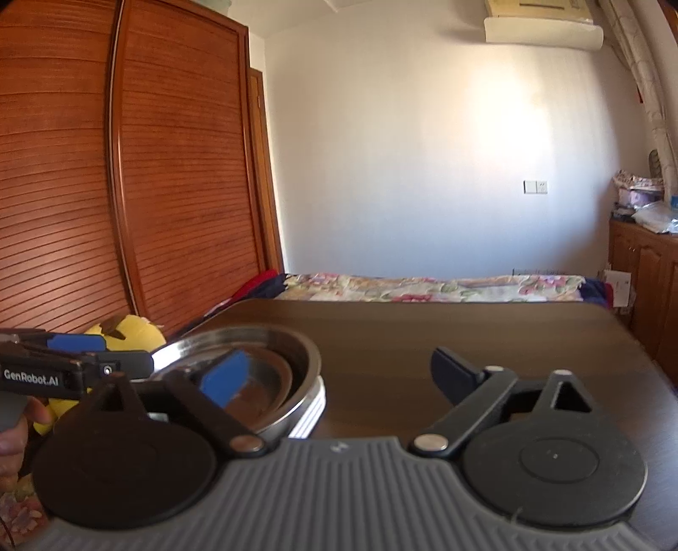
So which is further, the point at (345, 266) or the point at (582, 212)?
the point at (345, 266)
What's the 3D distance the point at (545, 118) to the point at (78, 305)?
2.52 m
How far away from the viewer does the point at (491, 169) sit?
1.79 m
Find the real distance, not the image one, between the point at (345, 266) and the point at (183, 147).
1.57 m
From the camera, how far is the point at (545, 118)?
1.53 m
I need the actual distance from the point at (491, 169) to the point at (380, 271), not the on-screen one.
1.07 m
